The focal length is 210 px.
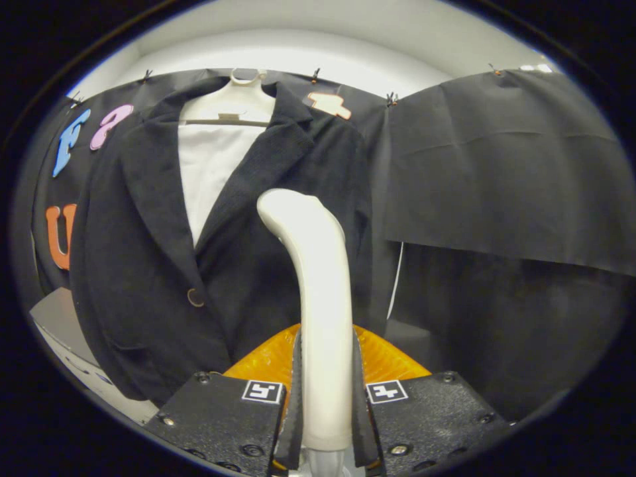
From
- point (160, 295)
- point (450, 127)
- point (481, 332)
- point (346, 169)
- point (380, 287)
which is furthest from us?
point (380, 287)

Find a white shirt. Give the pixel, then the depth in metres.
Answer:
[211,165], 0.202 metres

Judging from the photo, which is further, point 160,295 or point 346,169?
point 346,169

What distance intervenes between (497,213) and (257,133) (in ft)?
1.81

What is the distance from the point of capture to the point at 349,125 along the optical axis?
0.909 ft

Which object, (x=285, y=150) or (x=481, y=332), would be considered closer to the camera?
(x=285, y=150)

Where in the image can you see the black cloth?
[509,179]

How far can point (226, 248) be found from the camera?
20.2 centimetres

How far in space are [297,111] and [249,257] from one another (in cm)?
21.6

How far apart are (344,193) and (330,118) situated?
13.8 cm

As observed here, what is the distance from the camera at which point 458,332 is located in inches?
21.12

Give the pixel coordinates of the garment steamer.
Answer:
(314, 278)

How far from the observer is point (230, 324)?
0.643ft

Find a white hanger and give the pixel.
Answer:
(231, 105)

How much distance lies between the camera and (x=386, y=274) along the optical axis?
2.657ft

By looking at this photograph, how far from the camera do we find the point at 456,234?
512mm

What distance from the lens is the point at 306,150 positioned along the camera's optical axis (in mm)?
228

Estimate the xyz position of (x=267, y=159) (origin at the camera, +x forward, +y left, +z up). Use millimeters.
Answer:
(204, 54, 94)

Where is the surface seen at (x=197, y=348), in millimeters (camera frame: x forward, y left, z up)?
(177, 136, -138)

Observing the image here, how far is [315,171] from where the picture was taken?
0.763 ft

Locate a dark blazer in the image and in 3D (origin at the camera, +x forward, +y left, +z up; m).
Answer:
(152, 265), at (0.169, 0.173, -0.031)

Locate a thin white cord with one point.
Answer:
(396, 278)

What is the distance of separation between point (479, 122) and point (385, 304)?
2.813 ft
